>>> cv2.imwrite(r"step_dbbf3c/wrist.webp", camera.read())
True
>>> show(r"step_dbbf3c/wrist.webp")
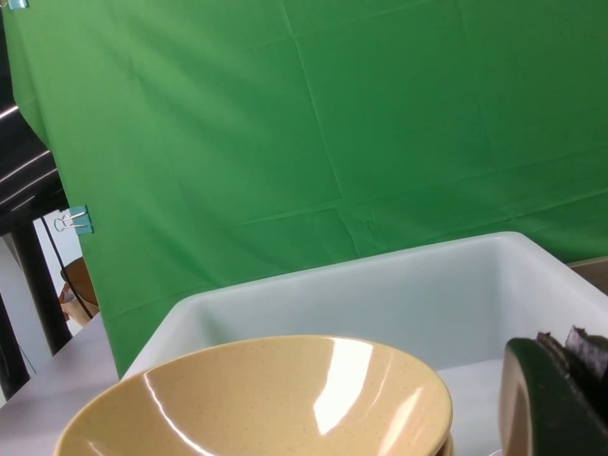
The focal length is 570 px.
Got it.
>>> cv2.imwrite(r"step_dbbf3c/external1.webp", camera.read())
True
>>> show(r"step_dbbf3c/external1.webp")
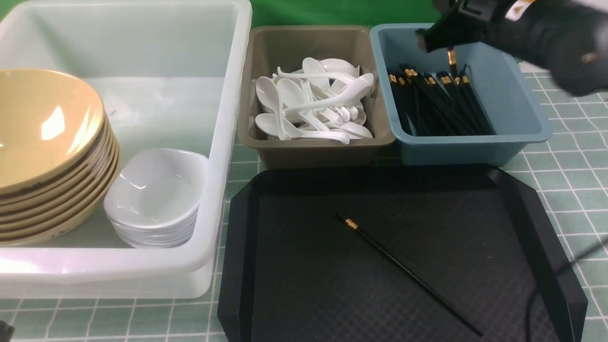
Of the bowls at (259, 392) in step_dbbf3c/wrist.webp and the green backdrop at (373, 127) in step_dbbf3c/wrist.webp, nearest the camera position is the bowls.
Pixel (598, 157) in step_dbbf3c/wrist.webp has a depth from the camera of 638 millimetres.
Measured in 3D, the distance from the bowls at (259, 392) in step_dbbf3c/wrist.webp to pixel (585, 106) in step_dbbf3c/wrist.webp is 478 millimetres.
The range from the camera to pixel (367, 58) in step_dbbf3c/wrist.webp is 637 millimetres.
